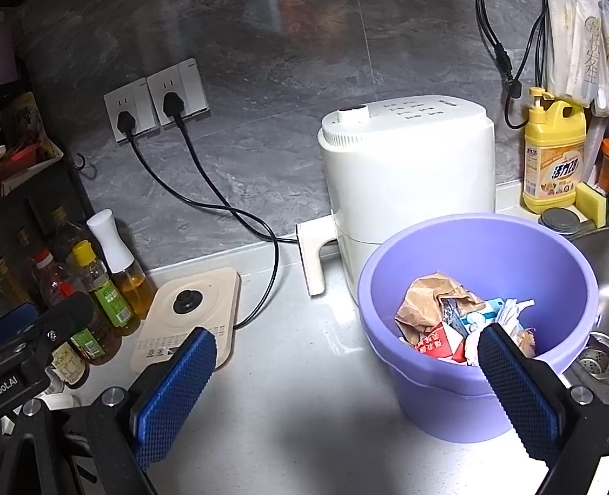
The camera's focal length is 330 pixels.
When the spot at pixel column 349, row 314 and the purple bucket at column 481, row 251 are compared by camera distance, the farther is the spot at pixel column 349, row 314.
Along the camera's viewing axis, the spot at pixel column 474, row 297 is thirty centimetres out.
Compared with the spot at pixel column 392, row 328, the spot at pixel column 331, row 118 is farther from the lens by eleven centimetres.
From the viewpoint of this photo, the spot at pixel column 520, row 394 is seven centimetres away.
